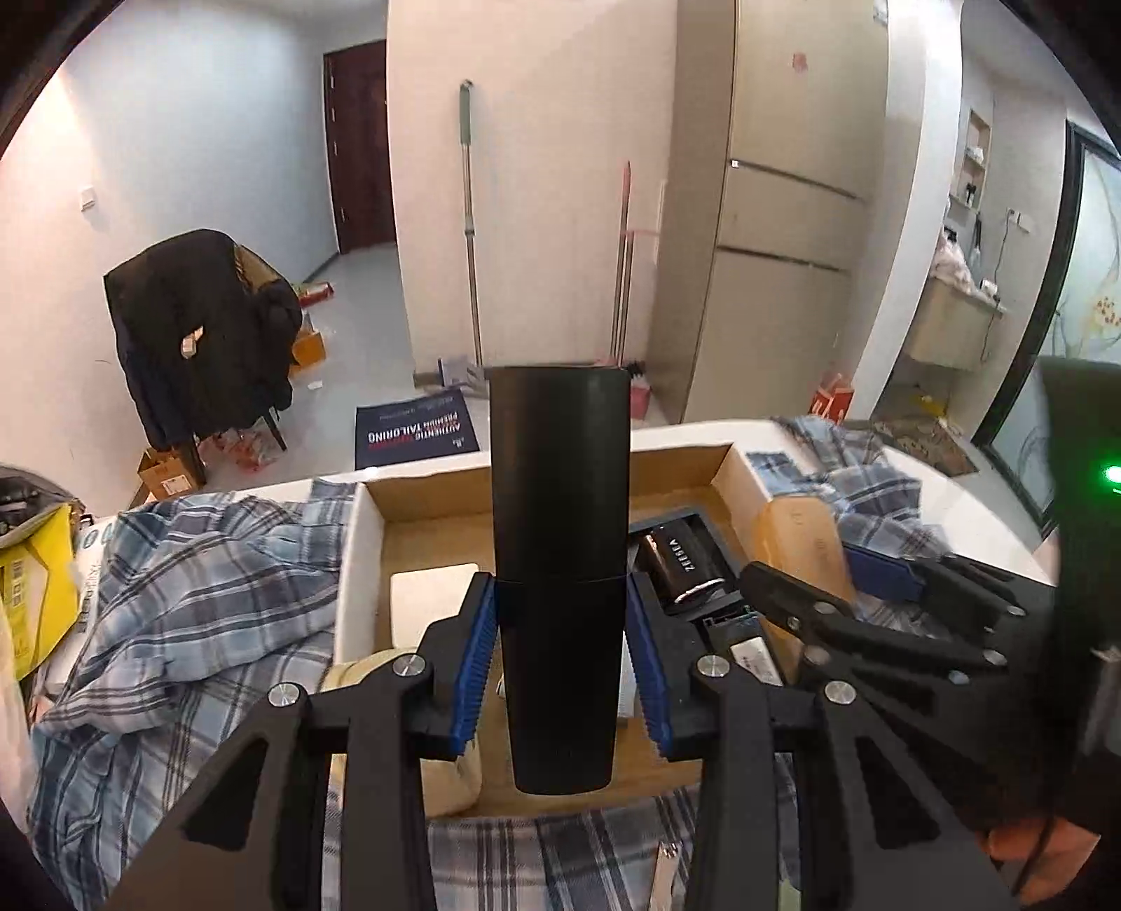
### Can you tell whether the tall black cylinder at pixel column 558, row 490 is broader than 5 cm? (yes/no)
No.

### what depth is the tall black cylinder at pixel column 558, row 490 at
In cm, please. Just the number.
9.8

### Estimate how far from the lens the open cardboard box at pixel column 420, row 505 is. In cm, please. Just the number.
25.8

